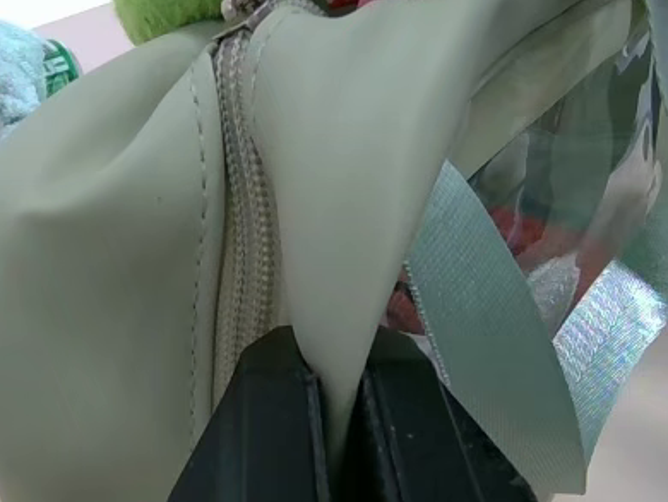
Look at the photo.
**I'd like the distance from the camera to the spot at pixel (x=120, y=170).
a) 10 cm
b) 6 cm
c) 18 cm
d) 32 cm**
a)

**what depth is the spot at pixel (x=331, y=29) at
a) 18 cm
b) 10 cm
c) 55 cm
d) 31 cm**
b)

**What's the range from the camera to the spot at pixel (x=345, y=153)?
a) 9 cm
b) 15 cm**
a)

